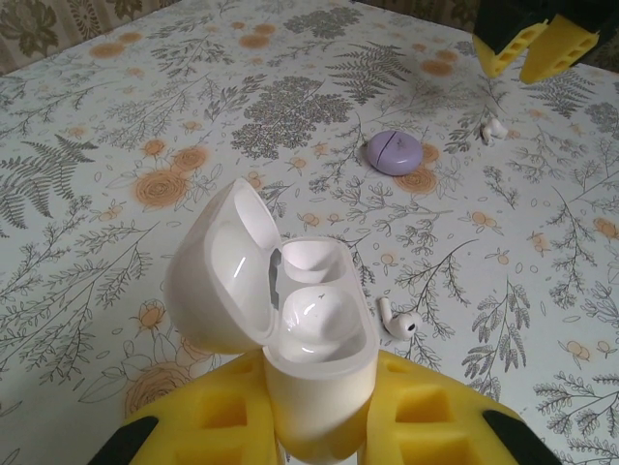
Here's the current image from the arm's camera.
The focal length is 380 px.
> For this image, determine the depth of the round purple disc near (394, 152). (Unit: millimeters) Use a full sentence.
Seen from the camera, the round purple disc near (394, 152) lies at a depth of 328 millimeters.
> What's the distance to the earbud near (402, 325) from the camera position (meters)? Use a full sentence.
The estimated depth of the earbud near (402, 325) from the camera is 0.230 meters.
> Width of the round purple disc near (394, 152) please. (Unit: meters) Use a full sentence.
The round purple disc near (394, 152) is approximately 0.048 meters in width.
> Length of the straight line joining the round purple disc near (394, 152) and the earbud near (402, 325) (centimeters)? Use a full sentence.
Between the round purple disc near (394, 152) and the earbud near (402, 325), the distance is 16.0 centimeters.
